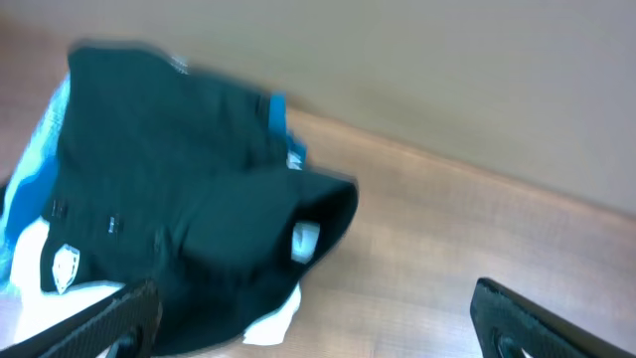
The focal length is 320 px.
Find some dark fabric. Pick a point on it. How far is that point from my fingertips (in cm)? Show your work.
Where the fingertips would meet: pixel (315, 293), depth ≈ 9.5 cm
Dark fabric: pixel (180, 200), depth ≈ 21.4 cm
Forward = object depth − fingertip depth = 21.4 − 9.5 = 11.9 cm
Right of the fingertips ≈ -9.1 cm
Down from the fingertips ≈ -2.0 cm
Total distance = √(forward² + right² + down²) = √(11.9² + (-9.1)² + (-2.0)²) = 15.1 cm
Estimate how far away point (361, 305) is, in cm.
38.3
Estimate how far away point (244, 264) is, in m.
0.214
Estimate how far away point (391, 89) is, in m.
0.410
